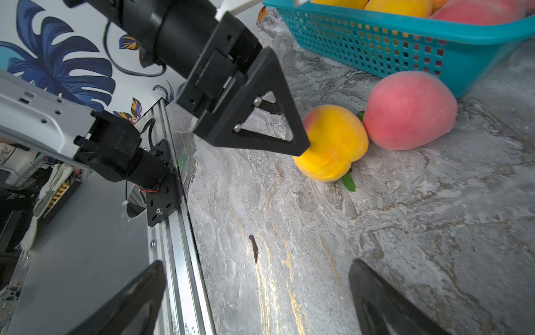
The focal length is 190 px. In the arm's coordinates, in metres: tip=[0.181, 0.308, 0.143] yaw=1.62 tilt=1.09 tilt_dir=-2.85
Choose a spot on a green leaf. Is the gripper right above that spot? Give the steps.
Green leaf: pixel (348, 182)
Going straight down, the gripper lands at: (313, 282)
Gap right in the image ~ 0.058 m
Gap up in the image ~ 0.097 m
Image right, in the arm's axes = (cos(yaw), sin(yaw)) = (cos(1.62), sin(1.62)) = (-0.049, 0.999)
Image up, in the arm's axes = (-sin(yaw), cos(yaw)) = (-0.999, -0.049)
Move = gap right * image right + gap up * image up = 0.058 * (-0.049, 0.999) + 0.097 * (-0.999, -0.049) = (-0.100, 0.053) m
Goal = tip + move = (0.181, 0.308) + (-0.100, 0.053) = (0.081, 0.361) m
Distance to move = sqrt((-0.100)**2 + 0.053**2) = 0.113 m
Lined up (within 0.02 m)? 0.113 >= 0.02, so no
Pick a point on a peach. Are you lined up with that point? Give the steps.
Peach: pixel (411, 108)
Going straight down, the gripper lands at: (313, 282)
Gap right in the image ~ 0.120 m
Gap up in the image ~ 0.122 m
Image right, in the arm's axes = (cos(yaw), sin(yaw)) = (cos(1.62), sin(1.62)) = (-0.049, 0.999)
Image up, in the arm's axes = (-sin(yaw), cos(yaw)) = (-0.999, -0.049)
Move = gap right * image right + gap up * image up = 0.120 * (-0.049, 0.999) + 0.122 * (-0.999, -0.049) = (-0.128, 0.114) m
Goal = tip + move = (0.181, 0.308) + (-0.128, 0.114) = (0.053, 0.422) m
Distance to move = sqrt((-0.128)**2 + 0.114**2) = 0.171 m
Lined up (within 0.02 m)? 0.171 >= 0.02, so no
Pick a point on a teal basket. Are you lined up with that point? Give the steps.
Teal basket: pixel (381, 43)
Going straight down, the gripper lands at: (313, 282)
Gap right in the image ~ 0.125 m
Gap up in the image ~ 0.216 m
Image right, in the arm's axes = (cos(yaw), sin(yaw)) = (cos(1.62), sin(1.62)) = (-0.049, 0.999)
Image up, in the arm's axes = (-sin(yaw), cos(yaw)) = (-0.999, -0.049)
Move = gap right * image right + gap up * image up = 0.125 * (-0.049, 0.999) + 0.216 * (-0.999, -0.049) = (-0.222, 0.114) m
Goal = tip + move = (0.181, 0.308) + (-0.222, 0.114) = (-0.041, 0.422) m
Distance to move = sqrt((-0.222)**2 + 0.114**2) = 0.250 m
Lined up (within 0.02 m)? 0.250 >= 0.02, so no
